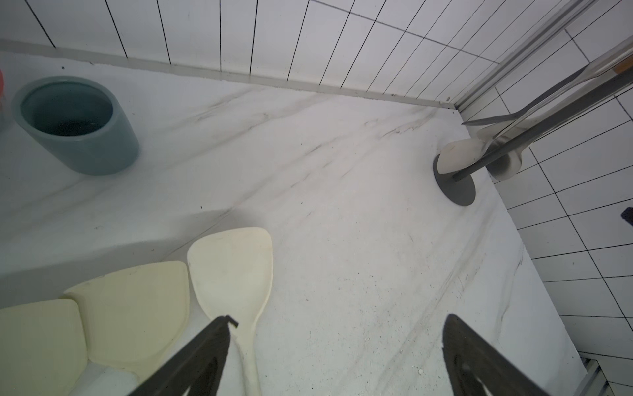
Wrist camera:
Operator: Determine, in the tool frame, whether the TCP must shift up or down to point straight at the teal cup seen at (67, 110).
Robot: up
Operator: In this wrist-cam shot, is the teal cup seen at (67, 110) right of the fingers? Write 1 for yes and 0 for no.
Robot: 0
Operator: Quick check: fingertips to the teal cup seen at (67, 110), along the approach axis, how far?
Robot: 7.8 inches
